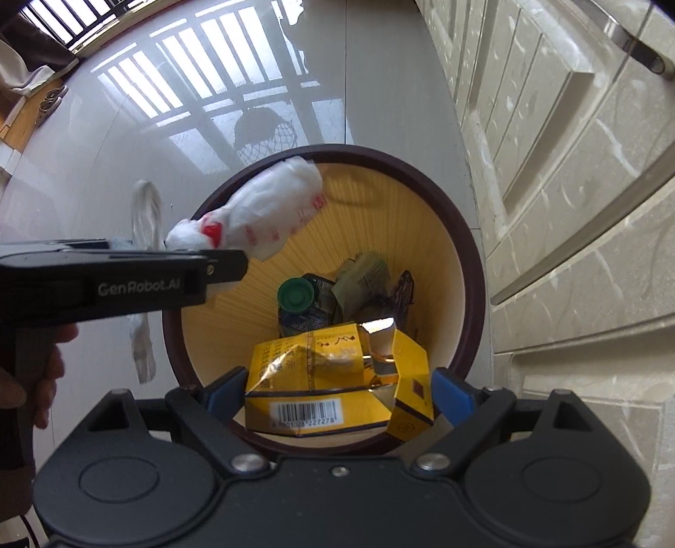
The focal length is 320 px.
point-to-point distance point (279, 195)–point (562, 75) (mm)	218
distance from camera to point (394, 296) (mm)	369
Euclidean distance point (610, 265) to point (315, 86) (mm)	685
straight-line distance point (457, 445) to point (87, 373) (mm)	778
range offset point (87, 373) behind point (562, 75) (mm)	383
